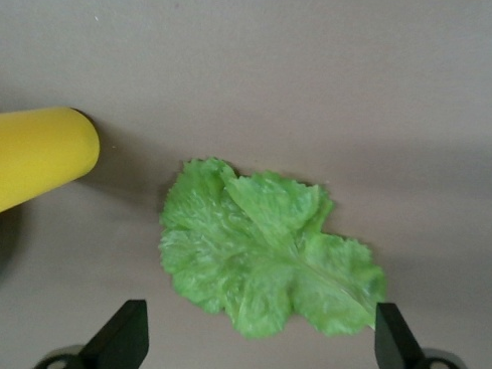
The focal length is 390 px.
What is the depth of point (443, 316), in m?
0.272
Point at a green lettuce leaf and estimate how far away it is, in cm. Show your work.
Pixel: (246, 250)
Endpoints: (162, 225), (383, 292)
Size in the image = √((383 − 162)² + (292 − 225)²) = 231 px
Physical size ≈ 15.7 cm
Depth = focal length × physical size ÷ size in the image = 390 × 15.7 ÷ 231 = 26.5 cm
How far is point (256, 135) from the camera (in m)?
0.251
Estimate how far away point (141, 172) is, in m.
0.261
